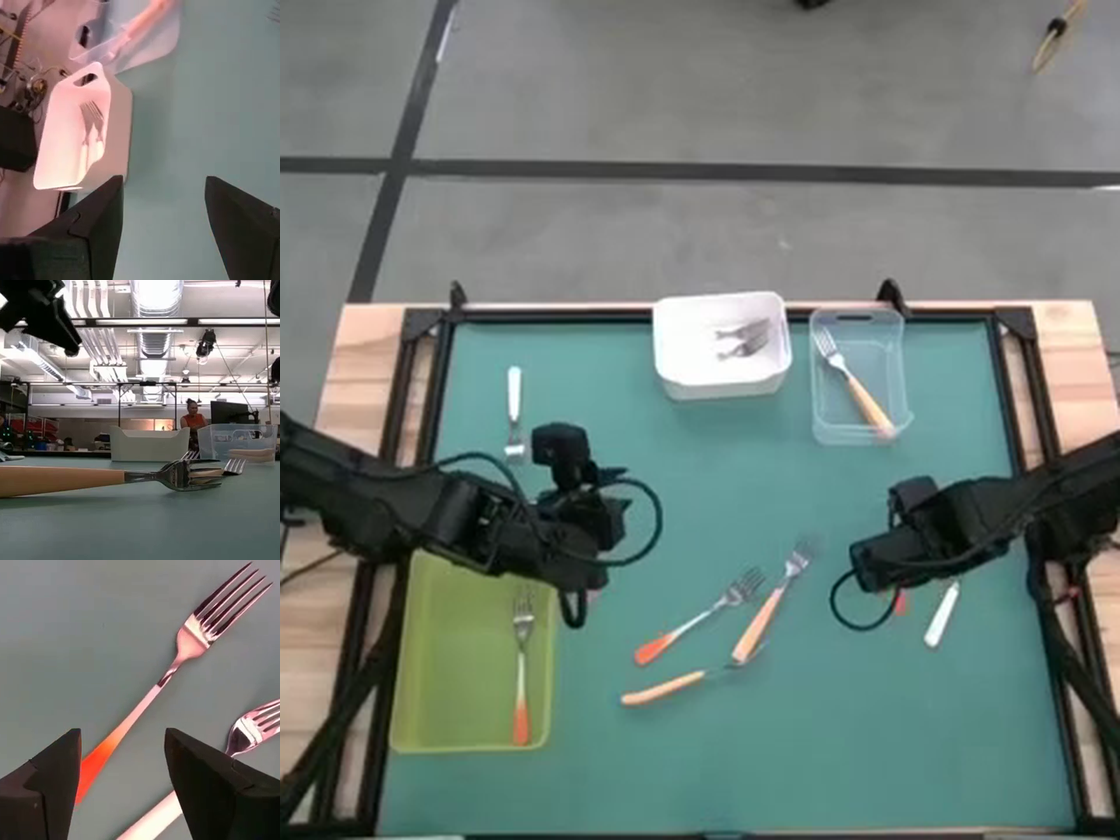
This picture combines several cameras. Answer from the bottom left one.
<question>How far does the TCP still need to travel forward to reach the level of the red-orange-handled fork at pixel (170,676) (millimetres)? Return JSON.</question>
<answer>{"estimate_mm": 61}</answer>
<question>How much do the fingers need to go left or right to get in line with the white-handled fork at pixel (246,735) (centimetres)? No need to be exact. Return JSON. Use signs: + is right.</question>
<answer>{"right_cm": 8}</answer>
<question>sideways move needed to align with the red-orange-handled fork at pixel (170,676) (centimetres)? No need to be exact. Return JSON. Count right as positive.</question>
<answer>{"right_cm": 3}</answer>
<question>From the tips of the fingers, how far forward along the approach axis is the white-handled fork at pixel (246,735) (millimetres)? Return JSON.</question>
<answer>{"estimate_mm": 54}</answer>
